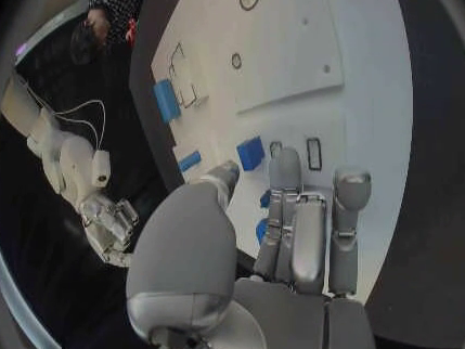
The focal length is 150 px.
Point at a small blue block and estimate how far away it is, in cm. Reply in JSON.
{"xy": [163, 91], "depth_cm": 20.6}
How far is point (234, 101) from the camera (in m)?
0.147
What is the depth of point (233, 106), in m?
0.154
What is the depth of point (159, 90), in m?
0.203
